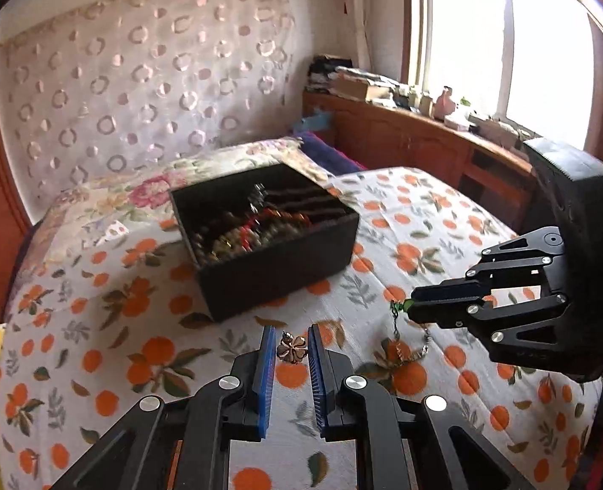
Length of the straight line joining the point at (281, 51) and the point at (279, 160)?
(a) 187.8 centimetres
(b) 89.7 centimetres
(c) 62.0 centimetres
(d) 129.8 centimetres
(d)
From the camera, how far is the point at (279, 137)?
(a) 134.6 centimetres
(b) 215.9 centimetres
(b)
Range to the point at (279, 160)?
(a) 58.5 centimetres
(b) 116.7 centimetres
(b)
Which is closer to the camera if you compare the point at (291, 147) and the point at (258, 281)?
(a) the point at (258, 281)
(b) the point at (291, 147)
(a)
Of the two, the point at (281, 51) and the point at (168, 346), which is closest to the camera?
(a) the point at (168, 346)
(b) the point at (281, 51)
(a)
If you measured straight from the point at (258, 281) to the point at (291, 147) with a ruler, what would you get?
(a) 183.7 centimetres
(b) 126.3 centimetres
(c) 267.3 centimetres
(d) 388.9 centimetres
(b)
